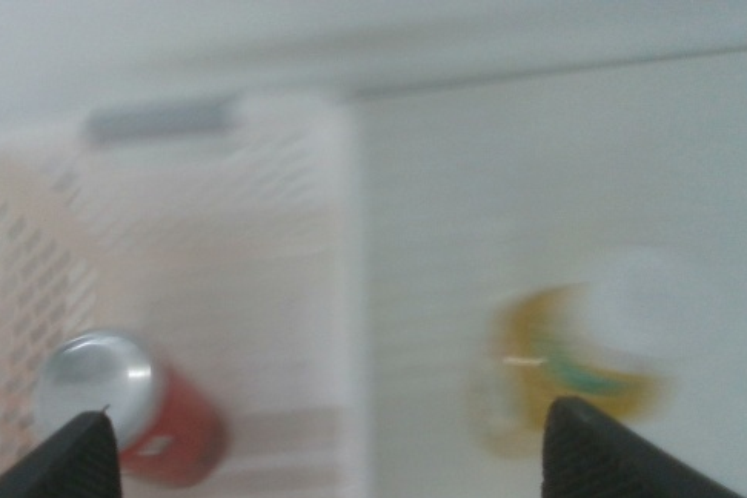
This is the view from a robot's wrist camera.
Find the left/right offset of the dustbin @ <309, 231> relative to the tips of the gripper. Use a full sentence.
Compared with the fingertips, the dustbin @ <309, 231> sits off to the side by 0.003 m to the left.

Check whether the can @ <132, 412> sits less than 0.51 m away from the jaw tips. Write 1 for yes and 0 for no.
1

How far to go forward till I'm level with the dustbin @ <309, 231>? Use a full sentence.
The approach depth from the fingertips to the dustbin @ <309, 231> is about 0.347 m.

